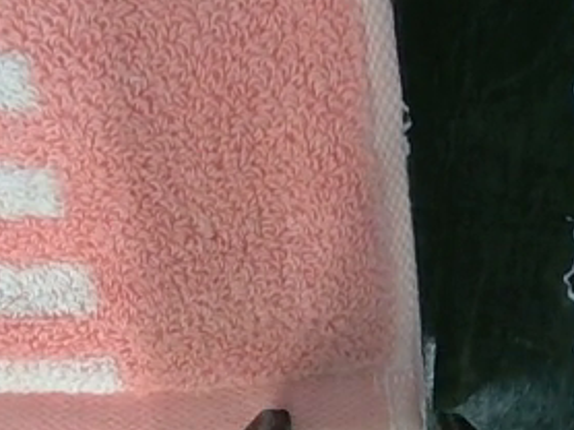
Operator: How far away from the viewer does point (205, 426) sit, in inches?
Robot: 6.0 inches
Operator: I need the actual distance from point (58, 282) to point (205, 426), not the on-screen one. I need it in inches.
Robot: 1.5 inches
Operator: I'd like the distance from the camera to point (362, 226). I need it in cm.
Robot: 13.4 centimetres
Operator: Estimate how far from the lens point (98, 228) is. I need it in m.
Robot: 0.138 metres
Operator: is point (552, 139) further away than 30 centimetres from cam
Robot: no
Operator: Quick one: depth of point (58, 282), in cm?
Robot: 14.3 centimetres
